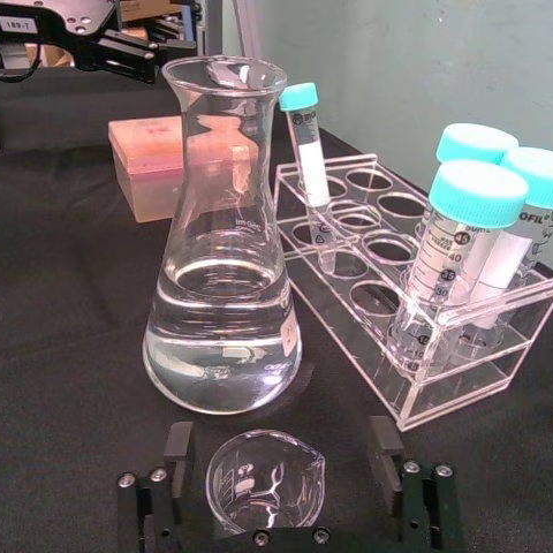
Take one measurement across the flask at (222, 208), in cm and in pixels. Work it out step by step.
Physical span ≈ 16.0 cm
Edge pixels: (222, 55), (222, 415)
Span in pixels = 415 − 55 = 360 px
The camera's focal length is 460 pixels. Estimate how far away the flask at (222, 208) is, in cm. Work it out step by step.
Depth = focal length × physical span ÷ span in pixels = 460 × 16.0 ÷ 360 = 20.4 cm
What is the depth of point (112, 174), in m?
0.419
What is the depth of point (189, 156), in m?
0.171
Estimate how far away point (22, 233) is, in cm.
33.6
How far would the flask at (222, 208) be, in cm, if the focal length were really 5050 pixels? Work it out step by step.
Depth = focal length × physical span ÷ span in pixels = 5050 × 16.0 ÷ 360 = 224.4 cm
